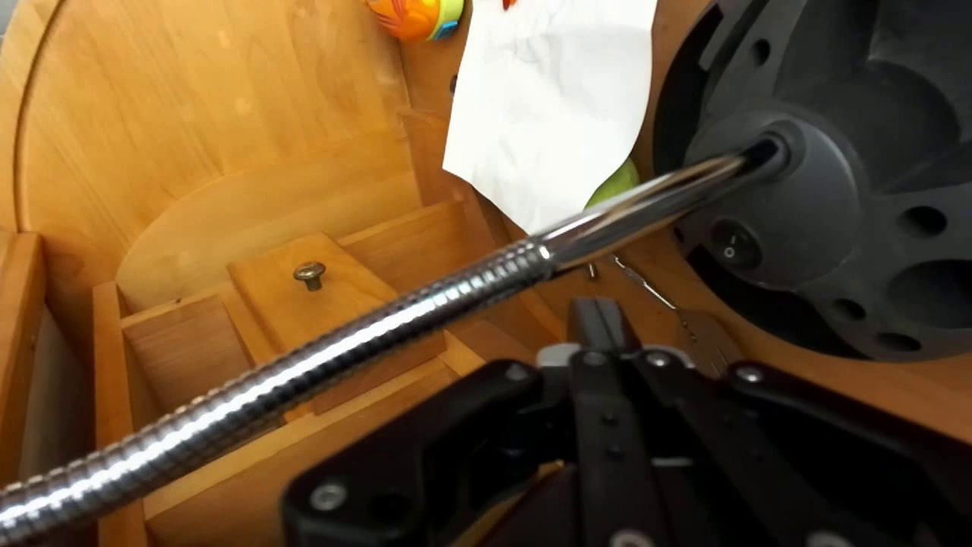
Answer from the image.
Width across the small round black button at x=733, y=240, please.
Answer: Roughly 0.017 metres.
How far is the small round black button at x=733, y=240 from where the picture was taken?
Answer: Roughly 0.212 metres.
